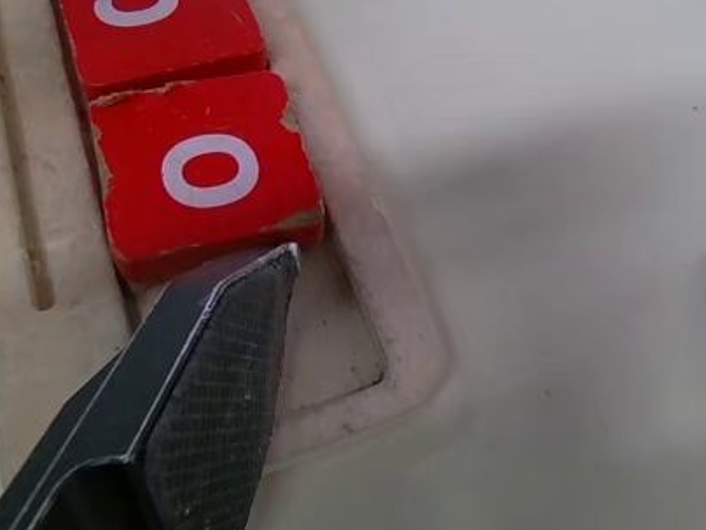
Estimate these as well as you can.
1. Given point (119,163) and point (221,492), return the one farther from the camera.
point (119,163)
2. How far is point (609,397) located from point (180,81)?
87 mm
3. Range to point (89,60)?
114 mm
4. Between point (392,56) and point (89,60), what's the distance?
55 mm
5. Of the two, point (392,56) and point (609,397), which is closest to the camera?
point (609,397)
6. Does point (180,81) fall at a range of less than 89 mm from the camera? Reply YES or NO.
NO
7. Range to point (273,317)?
92 mm
